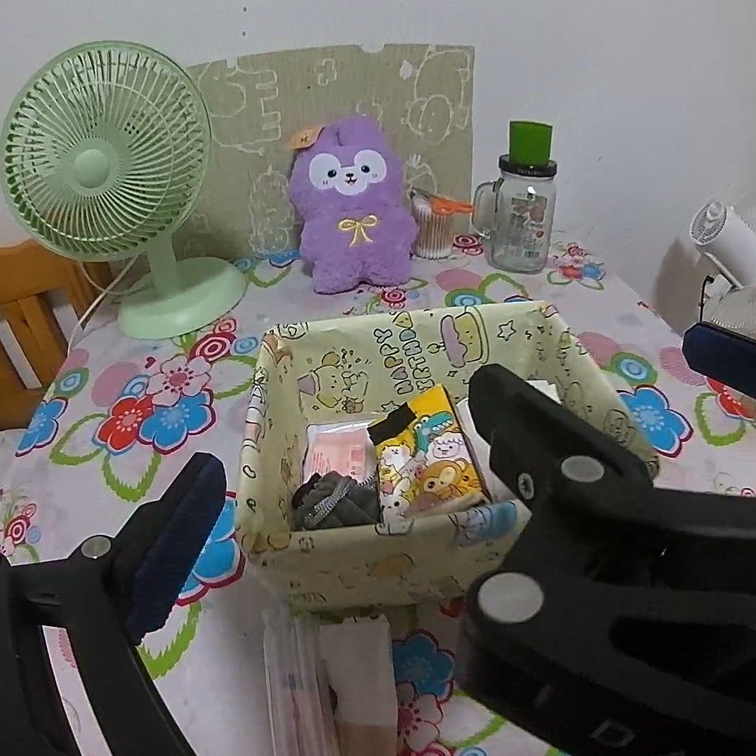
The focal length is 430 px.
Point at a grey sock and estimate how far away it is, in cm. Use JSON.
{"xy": [333, 499], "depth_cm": 21.9}
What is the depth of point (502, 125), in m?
0.553
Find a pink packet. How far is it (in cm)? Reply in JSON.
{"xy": [340, 450], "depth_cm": 29.5}
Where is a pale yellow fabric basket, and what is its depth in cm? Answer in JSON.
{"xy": [351, 559], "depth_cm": 15.3}
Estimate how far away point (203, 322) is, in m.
0.458
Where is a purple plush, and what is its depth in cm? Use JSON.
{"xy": [354, 215], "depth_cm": 46.9}
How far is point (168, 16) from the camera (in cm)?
38.3
